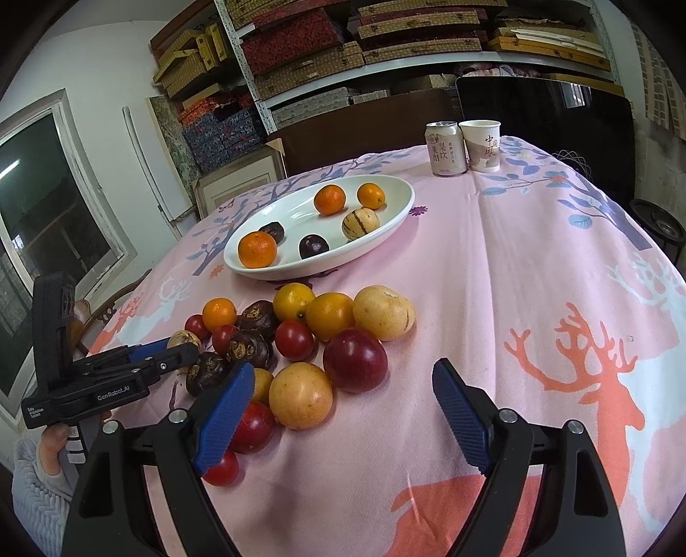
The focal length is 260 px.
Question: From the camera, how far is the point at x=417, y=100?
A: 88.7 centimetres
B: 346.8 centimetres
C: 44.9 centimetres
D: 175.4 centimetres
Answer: A

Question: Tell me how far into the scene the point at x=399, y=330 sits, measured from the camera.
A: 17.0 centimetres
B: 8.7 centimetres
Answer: A

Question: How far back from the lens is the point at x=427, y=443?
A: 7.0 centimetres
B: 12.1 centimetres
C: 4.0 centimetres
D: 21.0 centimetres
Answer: B

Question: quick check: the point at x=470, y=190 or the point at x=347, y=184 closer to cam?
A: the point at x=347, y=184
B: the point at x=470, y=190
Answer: B

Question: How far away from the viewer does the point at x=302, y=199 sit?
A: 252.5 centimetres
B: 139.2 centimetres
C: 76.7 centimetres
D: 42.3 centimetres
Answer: D

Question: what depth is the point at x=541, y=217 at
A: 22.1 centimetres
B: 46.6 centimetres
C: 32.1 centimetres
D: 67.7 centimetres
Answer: A

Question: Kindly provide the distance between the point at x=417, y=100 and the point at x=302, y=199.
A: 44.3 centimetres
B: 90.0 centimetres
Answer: B

